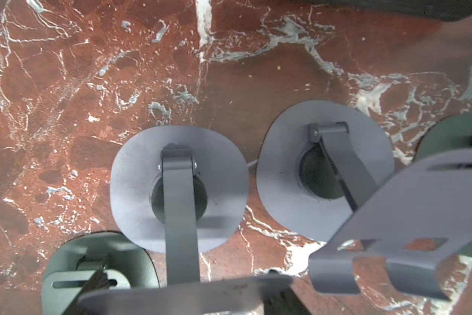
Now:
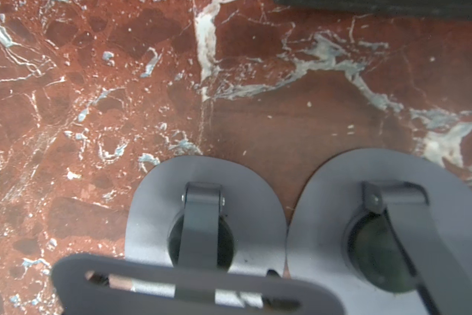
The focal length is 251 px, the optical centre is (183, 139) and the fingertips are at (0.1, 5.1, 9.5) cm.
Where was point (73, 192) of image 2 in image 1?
[92, 132]
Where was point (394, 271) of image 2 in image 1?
[329, 183]
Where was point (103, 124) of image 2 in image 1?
[120, 78]
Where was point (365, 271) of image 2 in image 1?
[311, 186]
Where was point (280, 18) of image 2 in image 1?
[260, 3]
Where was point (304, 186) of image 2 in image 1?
[270, 127]
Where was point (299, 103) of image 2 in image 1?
[271, 66]
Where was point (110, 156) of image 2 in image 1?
[125, 103]
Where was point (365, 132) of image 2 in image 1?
[317, 89]
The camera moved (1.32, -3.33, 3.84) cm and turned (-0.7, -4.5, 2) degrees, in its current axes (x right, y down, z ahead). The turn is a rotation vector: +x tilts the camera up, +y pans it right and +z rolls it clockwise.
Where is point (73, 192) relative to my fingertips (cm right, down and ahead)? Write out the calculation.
Match in image 1: (92, 132)
Lens distortion: small
Corrected for the turn = (92, 132) rotated by (0.7, 4.5, -2) degrees = (113, 132)
Disparity in y = 132 − 192 = -60 px
Pixels from centre = 132 − 139 = -7 px
Depth = (focal length × move down − pixels from centre × move ahead) ÷ disparity = (251 × (-3.33) − (-7) × 3.84) ÷ (-60) = (-835.83 − (-26.88)) ÷ (-60) = -808.95 ÷ (-60) = 13.5 cm
Right of the camera ≈ -6.0 cm
Down from the camera ≈ 2.6 cm
Offset = (right, down, depth) − fingertips = (-6.0, 2.6, 13.5) − (0.1, 5.1, 9.5) = (-6.1, -2.5, 4.0) cm
Between the fingers? no
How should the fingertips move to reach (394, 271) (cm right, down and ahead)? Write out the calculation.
Match in image 1: (329, 183)
Lens distortion: small
Corrected for the turn = (329, 183) rotated by (0.7, 4.5, -2) degrees = (358, 176)
Disparity in y = 176 − 271 = -95 px
Pixels from centre = 176 − 139 = 37 px
Depth = (focal length × move down − pixels from centre × move ahead) ÷ disparity = (251 × (-3.33) − 37 × 3.84) ÷ (-95) = (-835.83 − 142.08) ÷ (-95) = -977.91 ÷ (-95) = 10.3 cm
Right of the camera ≈ 8.7 cm
Down from the camera ≈ 5.1 cm
Offset = (right, down, depth) − fingertips = (8.7, 5.1, 10.3) − (0.1, 5.1, 9.5) = (8.6, 0.0, 0.8) cm
Between the fingers? no
